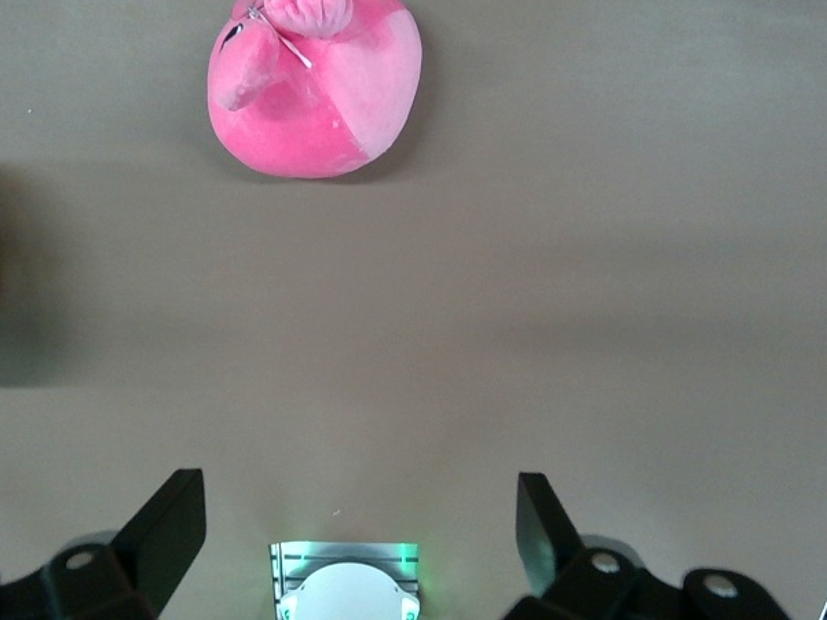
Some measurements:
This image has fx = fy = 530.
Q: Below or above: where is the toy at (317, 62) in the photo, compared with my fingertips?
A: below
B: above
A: B: above
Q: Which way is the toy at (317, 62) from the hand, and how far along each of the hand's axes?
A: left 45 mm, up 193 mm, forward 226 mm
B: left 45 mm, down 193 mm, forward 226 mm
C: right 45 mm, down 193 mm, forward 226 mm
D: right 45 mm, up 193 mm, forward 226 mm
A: A: left 45 mm, up 193 mm, forward 226 mm
